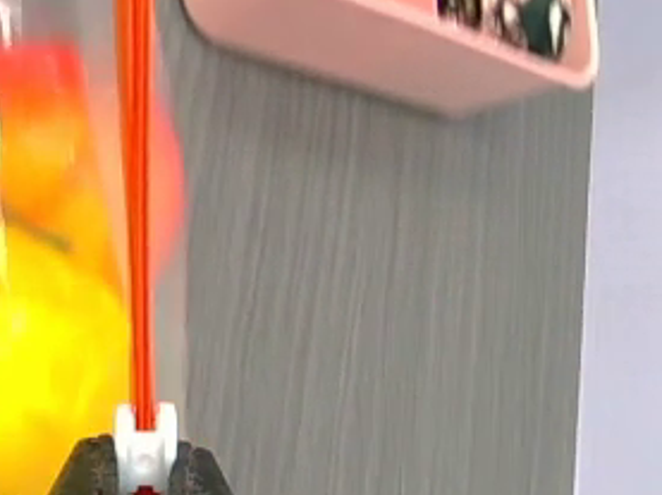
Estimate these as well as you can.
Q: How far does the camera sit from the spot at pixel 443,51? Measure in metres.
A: About 0.482 metres.
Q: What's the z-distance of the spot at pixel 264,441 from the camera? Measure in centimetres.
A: Approximately 43.6 centimetres.
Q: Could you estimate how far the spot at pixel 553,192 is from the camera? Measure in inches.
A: The camera is 25.8 inches from the spot at pixel 553,192.
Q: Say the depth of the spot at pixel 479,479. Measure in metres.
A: Roughly 0.542 metres.
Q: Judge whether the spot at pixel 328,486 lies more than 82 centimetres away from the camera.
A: No.
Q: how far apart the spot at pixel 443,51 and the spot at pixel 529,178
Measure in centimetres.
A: About 18.1 centimetres apart.
